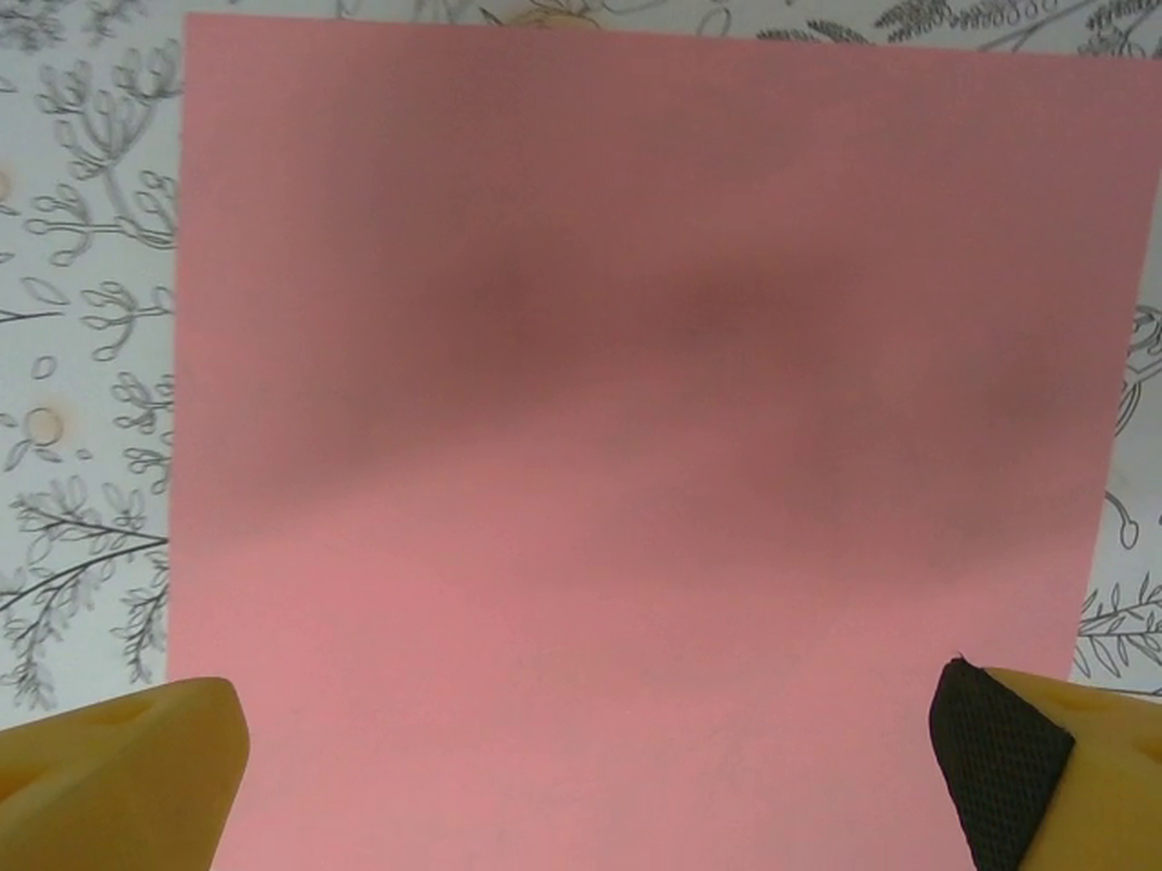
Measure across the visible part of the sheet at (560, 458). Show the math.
True size ≈ 19.6 cm
Edge pixels: (174, 441), (1105, 482)
Size in the image = sqrt((1105 - 174)^2 + (482 - 441)^2) = 932 px
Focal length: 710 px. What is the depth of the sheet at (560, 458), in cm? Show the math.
Distance = focal length * true size / size in the image = 710 * 19.6 / 932 = 14.9 cm
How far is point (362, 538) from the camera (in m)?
0.16
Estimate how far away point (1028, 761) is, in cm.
7.6
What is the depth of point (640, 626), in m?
0.15
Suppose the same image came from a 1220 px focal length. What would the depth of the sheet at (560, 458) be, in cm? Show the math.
Distance = focal length * true size / size in the image = 1220 * 19.6 / 932 = 25.7 cm
